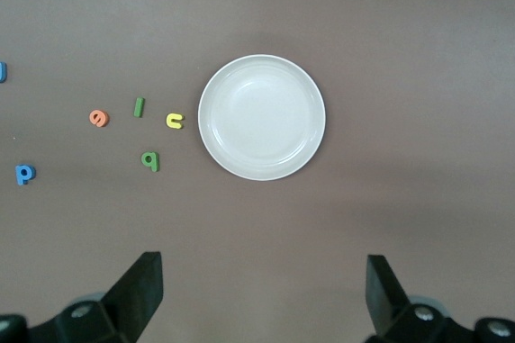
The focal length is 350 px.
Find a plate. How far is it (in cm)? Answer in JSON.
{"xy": [261, 109], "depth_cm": 56.0}
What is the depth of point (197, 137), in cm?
57.2
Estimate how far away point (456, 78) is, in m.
0.563
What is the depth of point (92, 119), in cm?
55.6
